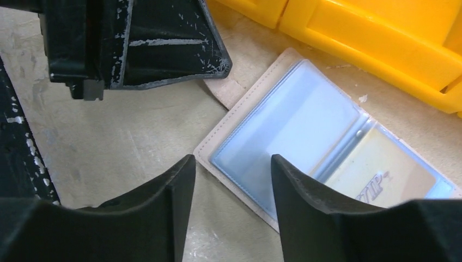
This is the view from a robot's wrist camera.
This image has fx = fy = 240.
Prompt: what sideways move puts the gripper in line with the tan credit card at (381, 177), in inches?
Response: Right 4.1in

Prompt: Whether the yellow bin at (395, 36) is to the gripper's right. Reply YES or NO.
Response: YES

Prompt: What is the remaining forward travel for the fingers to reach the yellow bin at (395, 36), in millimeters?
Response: 42mm

